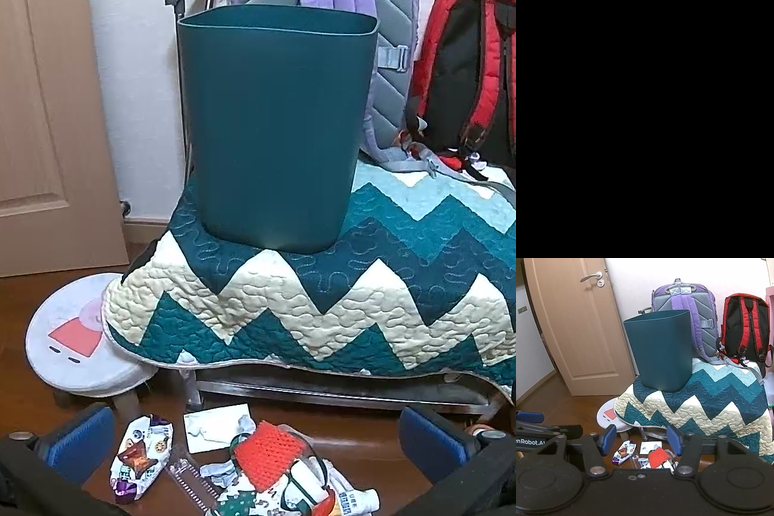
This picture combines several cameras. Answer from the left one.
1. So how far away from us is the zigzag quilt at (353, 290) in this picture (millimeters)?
~558 mm
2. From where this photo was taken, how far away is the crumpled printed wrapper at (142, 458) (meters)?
~0.746 m
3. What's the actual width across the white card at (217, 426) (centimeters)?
~9.9 cm
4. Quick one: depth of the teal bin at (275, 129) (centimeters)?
~46.1 cm
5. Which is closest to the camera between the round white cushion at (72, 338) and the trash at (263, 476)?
The trash
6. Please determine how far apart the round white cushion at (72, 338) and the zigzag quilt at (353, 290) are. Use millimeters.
~499 mm
